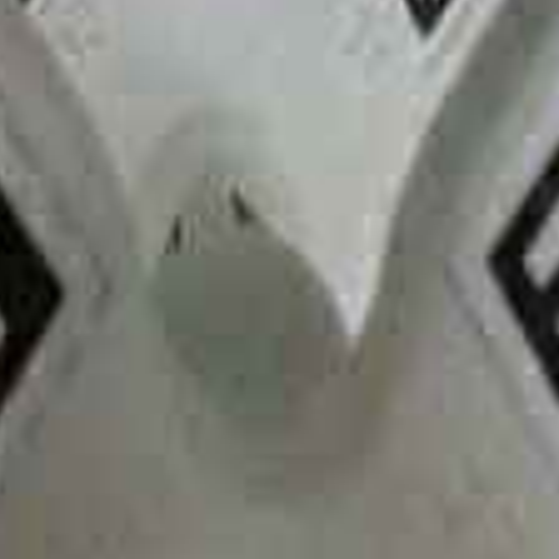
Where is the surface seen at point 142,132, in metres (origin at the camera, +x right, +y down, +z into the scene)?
(-0.031, -0.019, 0.175)

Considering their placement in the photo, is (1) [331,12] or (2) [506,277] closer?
(2) [506,277]

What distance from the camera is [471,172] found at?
0.209 feet

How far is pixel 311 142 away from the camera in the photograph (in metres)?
0.18

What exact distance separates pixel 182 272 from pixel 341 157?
77mm

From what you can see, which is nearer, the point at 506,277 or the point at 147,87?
the point at 506,277

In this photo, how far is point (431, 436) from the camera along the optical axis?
68mm

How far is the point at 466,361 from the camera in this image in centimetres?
6.7

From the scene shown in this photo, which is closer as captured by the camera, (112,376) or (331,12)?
(112,376)

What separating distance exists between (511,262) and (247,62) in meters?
0.12

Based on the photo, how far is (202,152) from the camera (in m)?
0.18

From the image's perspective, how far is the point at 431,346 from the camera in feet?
0.22

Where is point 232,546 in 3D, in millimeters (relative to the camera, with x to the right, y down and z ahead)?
(-4, 13, 69)

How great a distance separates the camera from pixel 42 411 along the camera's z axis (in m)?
0.06

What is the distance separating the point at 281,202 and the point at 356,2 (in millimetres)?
30

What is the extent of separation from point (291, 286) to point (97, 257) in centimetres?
5.0

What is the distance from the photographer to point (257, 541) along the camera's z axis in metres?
0.07

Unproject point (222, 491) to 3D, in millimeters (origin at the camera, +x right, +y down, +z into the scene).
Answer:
(-5, 10, 68)

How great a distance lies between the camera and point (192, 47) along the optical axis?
17.3 centimetres

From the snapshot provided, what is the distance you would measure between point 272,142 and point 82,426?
0.388 feet

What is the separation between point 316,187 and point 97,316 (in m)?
0.12
